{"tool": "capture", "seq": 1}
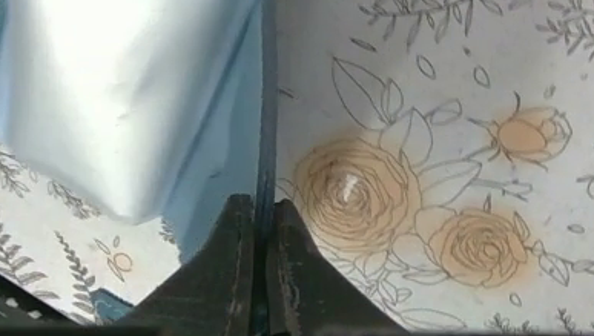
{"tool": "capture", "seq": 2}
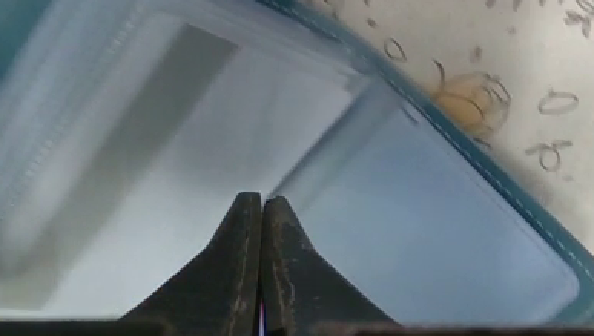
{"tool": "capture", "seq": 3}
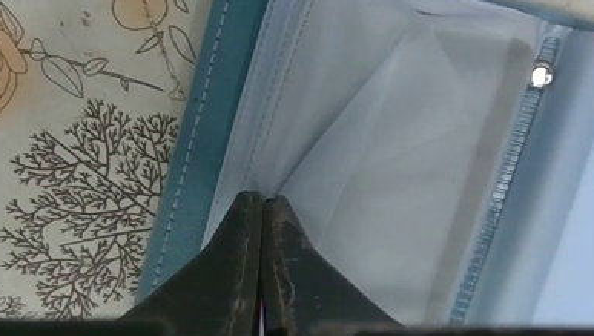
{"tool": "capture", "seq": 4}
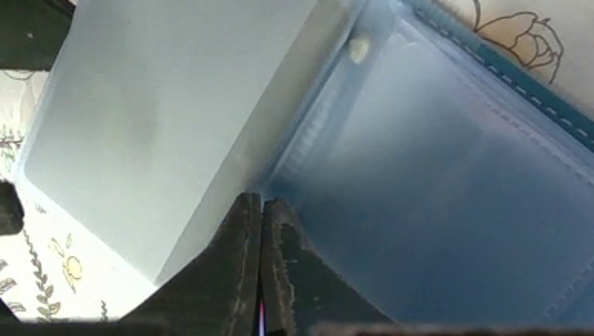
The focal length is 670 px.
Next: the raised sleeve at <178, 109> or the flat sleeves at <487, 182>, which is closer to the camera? Pretty sure it's the flat sleeves.
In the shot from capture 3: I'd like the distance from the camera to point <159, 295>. 9.0 cm from the camera.
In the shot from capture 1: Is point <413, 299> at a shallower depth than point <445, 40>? No
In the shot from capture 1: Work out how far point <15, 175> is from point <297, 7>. About 12.5 cm apart.
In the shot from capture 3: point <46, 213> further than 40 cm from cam No
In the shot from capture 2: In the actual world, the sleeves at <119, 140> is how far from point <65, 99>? Around 1.3 cm, point to point.
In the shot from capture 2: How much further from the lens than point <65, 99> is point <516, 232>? Point <516, 232> is farther by 2.9 cm.
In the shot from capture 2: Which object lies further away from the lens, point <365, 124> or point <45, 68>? Point <365, 124>, I'd say.
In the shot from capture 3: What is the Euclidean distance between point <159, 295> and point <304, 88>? Estimated: 7.6 cm.
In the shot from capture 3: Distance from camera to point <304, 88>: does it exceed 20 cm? No
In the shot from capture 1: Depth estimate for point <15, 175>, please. It's roughly 24.1 cm from the lens.
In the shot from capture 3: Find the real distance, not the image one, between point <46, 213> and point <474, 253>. Just about 10.6 cm.
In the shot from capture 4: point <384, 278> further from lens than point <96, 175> No
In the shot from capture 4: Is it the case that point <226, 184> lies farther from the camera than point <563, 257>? Yes
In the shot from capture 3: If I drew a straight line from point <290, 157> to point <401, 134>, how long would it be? 2.7 cm
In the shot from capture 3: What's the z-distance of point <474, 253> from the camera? Somewhere near 16.9 cm.
